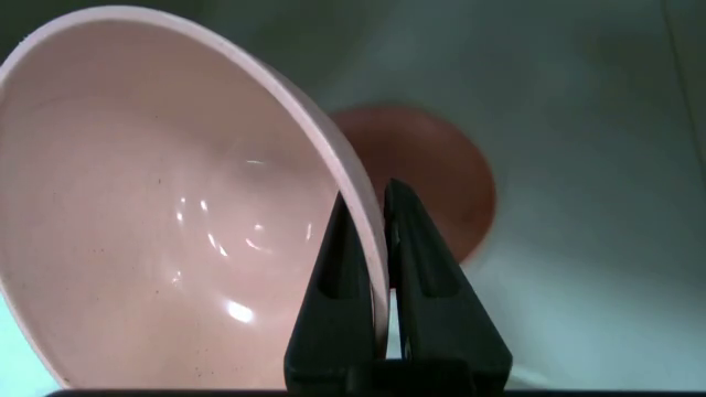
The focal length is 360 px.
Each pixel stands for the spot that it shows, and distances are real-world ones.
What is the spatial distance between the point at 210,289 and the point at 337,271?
10.4cm

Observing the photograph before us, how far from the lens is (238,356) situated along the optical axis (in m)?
0.15

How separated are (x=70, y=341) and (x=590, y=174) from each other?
0.31 metres

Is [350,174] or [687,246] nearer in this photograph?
[350,174]

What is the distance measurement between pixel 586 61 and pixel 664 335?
235 millimetres

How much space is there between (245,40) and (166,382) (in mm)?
341

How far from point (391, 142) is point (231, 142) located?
0.17 m

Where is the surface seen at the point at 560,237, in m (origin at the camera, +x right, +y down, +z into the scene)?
(0.136, 0.025, 0.231)

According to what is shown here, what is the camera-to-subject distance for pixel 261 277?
15.8 cm

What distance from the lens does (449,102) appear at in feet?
1.02

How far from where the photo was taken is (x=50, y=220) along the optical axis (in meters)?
0.14

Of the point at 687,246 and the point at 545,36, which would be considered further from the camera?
the point at 545,36

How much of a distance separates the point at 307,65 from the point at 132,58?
258mm

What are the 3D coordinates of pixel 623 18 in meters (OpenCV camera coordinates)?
(0.264, -0.175, 0.342)

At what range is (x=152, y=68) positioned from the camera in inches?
4.63

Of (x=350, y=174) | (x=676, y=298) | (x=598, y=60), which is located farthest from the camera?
(x=598, y=60)

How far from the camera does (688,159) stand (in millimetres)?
251

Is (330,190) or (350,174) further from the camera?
(330,190)

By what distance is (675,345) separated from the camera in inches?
7.62

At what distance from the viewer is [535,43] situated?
33.4 cm

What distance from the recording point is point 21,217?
0.13 metres

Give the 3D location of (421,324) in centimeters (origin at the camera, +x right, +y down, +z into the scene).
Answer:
(1.4, 2.5, 7.0)

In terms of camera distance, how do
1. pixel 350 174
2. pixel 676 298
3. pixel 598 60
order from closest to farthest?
pixel 350 174
pixel 676 298
pixel 598 60
